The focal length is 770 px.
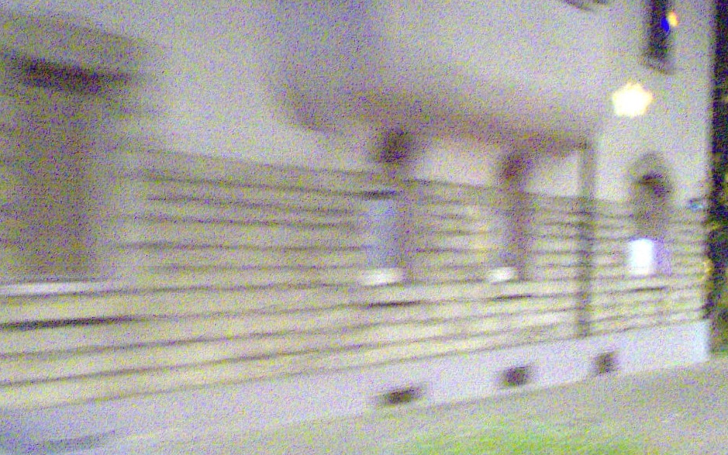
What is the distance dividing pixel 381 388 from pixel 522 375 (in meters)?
3.09

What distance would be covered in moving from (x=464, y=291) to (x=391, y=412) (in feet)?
6.86

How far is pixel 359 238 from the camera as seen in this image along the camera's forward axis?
8153 mm

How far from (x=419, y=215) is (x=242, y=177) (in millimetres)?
2701

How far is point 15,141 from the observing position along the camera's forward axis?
563cm

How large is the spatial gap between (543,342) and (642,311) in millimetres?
3537

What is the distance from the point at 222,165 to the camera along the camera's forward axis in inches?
269

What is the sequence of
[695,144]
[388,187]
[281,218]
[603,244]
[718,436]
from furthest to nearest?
[695,144] → [603,244] → [388,187] → [718,436] → [281,218]

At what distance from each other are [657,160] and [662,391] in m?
4.40

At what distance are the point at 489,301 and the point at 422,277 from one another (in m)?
1.39

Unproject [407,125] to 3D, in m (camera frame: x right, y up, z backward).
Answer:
(0.46, 1.09, -8.94)

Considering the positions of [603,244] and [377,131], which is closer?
[377,131]

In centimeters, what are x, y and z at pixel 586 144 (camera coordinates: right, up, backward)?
(317, 113, -1191)

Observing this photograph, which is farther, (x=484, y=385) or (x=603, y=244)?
(x=603, y=244)

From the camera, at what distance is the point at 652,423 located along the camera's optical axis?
8.42 meters

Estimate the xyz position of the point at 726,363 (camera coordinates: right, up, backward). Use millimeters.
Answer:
(6341, -2367, -14586)

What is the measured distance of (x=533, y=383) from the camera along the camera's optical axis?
1067 cm

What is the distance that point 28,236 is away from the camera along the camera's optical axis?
5.67m

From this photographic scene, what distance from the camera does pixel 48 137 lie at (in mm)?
5833

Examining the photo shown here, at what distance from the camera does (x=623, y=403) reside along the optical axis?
31.6 ft

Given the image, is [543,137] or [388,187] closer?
[388,187]

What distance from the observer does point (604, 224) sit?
1238cm

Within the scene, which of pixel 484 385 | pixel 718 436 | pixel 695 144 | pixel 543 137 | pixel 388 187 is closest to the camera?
pixel 718 436
